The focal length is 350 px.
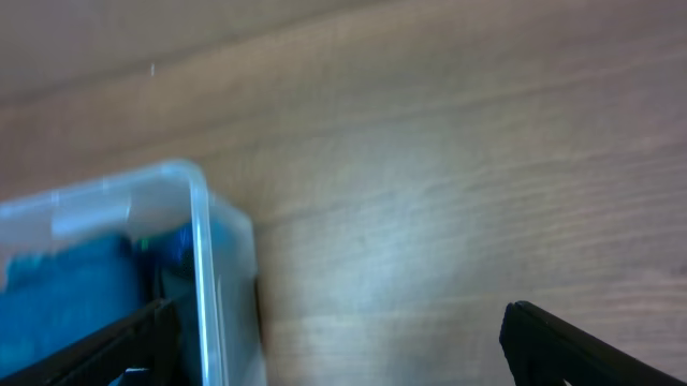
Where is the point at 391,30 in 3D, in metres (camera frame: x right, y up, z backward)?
(0.065, 0.205, -0.441)

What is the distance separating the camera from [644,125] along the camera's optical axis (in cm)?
35.6

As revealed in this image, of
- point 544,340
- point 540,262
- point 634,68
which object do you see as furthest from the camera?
point 634,68

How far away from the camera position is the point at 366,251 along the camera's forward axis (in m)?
0.38

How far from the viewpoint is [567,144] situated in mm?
366

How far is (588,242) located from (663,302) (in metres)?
0.08

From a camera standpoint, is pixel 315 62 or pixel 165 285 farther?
pixel 315 62

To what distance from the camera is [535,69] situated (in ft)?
1.29

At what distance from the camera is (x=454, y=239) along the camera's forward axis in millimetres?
363

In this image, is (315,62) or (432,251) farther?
(315,62)

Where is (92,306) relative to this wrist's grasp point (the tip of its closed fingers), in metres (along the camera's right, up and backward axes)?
(-0.191, -0.054, -0.171)

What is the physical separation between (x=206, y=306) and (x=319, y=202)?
0.18 meters

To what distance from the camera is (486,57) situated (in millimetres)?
408

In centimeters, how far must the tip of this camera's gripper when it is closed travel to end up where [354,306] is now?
28.3

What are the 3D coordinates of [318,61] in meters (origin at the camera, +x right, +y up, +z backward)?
(-0.029, 0.168, -0.449)

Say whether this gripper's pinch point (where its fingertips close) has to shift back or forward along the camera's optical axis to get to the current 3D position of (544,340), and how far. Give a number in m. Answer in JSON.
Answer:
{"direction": "back", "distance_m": 0.019}

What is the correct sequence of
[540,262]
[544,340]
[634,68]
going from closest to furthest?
[544,340] < [540,262] < [634,68]

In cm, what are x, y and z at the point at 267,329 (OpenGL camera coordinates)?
(-7.9, -15.0, -37.6)

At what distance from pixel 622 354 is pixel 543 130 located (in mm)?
367

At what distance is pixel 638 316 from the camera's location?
0.32 metres

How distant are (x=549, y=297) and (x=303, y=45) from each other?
1.338 feet

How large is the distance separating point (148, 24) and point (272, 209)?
295 millimetres

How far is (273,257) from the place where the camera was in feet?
1.29

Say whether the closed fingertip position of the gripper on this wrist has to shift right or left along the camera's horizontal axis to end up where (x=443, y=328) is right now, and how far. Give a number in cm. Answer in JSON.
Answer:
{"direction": "right", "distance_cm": 10.3}

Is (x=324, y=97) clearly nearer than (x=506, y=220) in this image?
No

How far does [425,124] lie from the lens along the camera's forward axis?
1.314ft

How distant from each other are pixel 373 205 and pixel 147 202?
8.93 inches
